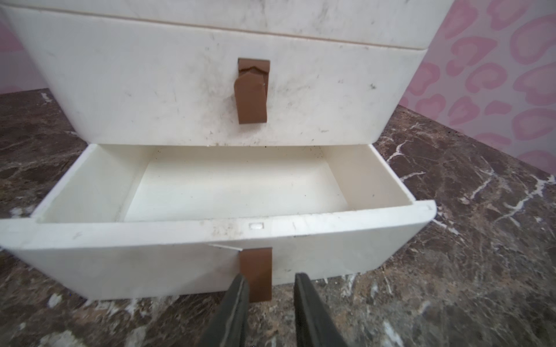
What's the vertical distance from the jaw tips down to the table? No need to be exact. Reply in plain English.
I'd estimate 7 centimetres.
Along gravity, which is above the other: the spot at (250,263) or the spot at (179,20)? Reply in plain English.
It's the spot at (179,20).
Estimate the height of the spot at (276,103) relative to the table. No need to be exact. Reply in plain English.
Its height is 11 centimetres.
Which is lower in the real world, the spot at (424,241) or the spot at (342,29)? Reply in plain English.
It's the spot at (424,241).
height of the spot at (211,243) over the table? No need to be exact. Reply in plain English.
Its height is 7 centimetres.
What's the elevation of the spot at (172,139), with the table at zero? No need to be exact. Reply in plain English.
Its height is 8 centimetres.
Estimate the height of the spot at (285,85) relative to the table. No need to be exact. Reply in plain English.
It's 12 centimetres up.
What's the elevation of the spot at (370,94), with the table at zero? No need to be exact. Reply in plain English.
It's 12 centimetres up.
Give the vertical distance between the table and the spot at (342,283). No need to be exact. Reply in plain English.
It's 0 centimetres up.
